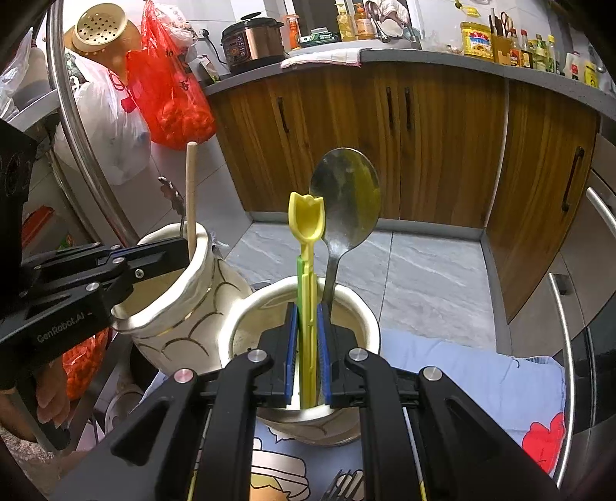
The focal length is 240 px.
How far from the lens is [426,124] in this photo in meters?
0.65

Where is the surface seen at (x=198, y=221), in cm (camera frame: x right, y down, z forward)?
(-47.4, -14.3, 97.5)

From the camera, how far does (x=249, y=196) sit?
3.887ft

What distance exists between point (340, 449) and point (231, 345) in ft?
0.45

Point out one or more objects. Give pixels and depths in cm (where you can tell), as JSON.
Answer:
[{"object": "smaller jar", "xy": [369, 326], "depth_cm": 10.5}, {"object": "light blue cartoon-print cloth", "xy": [481, 381], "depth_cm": 14.7}, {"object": "fork", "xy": [338, 486]}]

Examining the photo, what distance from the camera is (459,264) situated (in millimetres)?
853

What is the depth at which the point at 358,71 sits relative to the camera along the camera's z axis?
601 millimetres

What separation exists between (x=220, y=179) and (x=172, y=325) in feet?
3.57

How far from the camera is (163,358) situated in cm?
10.6

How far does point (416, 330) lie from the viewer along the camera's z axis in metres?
0.71

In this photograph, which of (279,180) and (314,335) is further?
(279,180)

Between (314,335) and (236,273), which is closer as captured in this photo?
(314,335)

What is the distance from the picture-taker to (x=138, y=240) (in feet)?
1.22

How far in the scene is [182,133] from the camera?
66.6 centimetres

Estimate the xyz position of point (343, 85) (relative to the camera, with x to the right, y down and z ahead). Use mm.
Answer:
(130, -570, 656)

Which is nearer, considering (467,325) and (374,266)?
(467,325)

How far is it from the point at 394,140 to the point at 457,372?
79.2 centimetres

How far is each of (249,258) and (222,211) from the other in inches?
10.54
